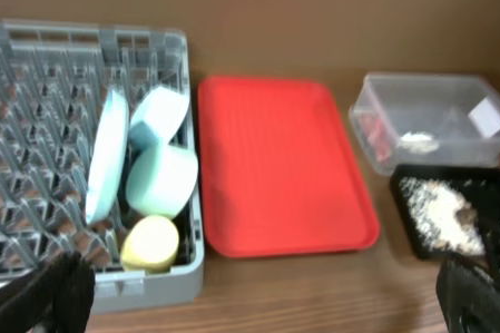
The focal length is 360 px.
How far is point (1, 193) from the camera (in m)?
0.523
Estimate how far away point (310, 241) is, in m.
0.592
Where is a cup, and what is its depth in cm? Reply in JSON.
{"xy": [150, 242], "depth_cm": 43.8}
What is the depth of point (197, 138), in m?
0.686
